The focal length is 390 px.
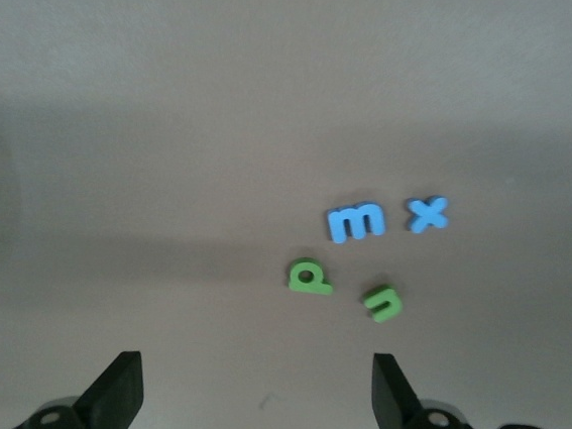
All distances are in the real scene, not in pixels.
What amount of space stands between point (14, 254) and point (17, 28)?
0.501 ft

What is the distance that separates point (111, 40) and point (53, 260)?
0.160 metres

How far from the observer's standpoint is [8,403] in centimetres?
32.2

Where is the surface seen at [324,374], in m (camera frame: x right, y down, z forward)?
(0.031, 0.132, 0.317)

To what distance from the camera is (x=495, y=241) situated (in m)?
0.282

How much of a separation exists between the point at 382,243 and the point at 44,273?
0.250 meters

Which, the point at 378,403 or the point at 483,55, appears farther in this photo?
the point at 483,55

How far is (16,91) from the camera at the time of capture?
0.809 ft

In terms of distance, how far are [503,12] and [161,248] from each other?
0.267m

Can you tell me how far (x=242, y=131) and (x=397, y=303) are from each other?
16.6cm

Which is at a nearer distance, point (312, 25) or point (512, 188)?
point (312, 25)

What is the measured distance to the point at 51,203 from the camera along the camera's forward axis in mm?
269

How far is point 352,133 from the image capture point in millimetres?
258

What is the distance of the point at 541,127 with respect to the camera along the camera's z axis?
0.846 feet

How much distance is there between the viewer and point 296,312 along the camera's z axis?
0.298m

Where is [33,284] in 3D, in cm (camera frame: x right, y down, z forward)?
(-19.0, 5.2, 28.8)

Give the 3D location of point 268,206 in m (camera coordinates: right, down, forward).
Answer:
(-0.012, -0.005, 0.272)

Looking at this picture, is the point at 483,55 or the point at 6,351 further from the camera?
the point at 6,351

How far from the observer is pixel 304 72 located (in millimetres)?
246

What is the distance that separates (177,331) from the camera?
11.91 inches

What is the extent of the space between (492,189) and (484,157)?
0.023 metres

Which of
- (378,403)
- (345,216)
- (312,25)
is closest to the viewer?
(378,403)

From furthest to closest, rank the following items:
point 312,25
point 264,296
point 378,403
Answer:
point 264,296 → point 312,25 → point 378,403
